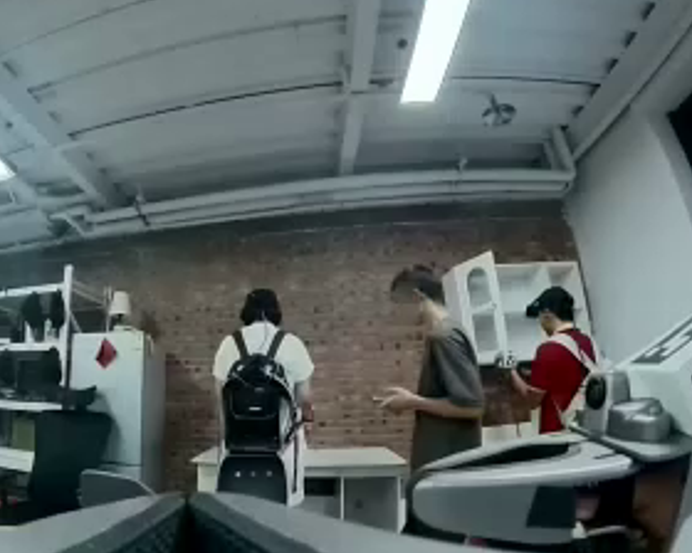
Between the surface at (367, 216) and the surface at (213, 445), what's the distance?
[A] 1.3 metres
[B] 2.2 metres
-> B
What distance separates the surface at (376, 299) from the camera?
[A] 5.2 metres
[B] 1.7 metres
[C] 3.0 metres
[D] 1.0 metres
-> C
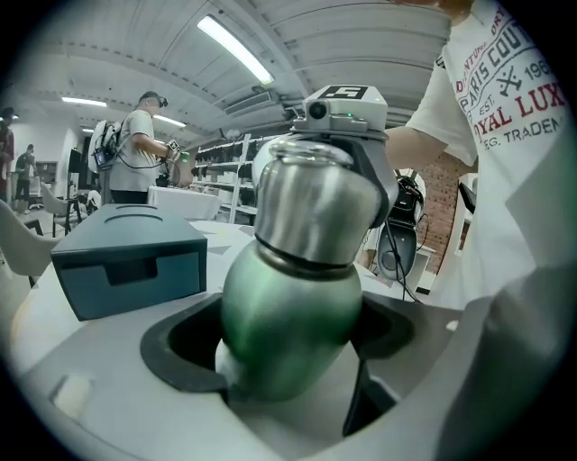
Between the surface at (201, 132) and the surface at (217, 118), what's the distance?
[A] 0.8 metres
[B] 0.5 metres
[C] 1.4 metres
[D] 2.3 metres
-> C
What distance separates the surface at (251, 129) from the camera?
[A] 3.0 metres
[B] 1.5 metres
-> A
